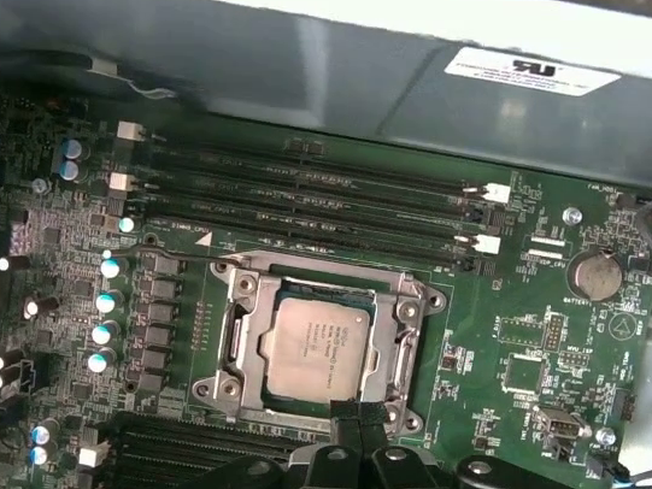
**I'd like the distance from the camera to the spot at pixel column 6, row 289. Report lengths in cm. Answer in JSON.**
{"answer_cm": 21.1}

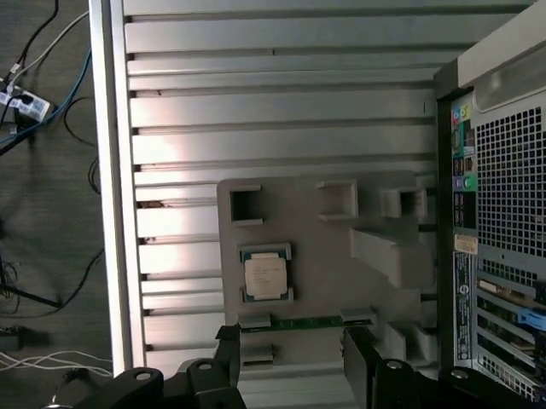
**I'd like the distance from the camera to the cpu located at column 265, row 273. Report lengths in cm. Answer in JSON.**
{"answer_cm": 34.9}

